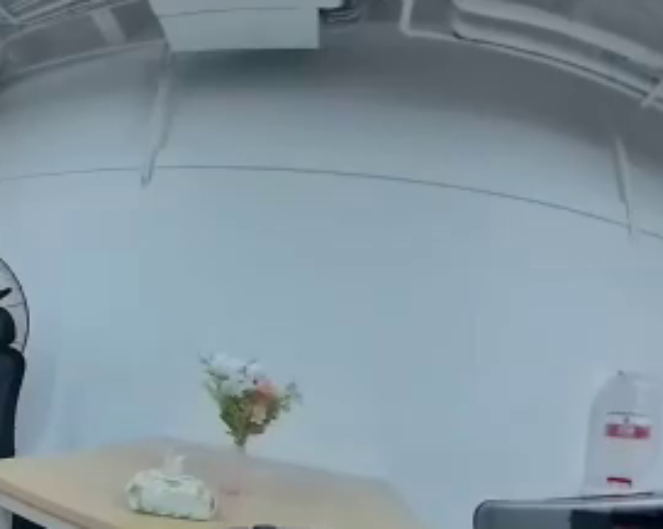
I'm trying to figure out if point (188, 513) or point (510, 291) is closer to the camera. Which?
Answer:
That would be point (188, 513).
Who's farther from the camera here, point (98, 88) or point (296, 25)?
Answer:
Point (98, 88), I'd say.
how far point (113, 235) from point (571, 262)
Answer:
About 2.31 metres.
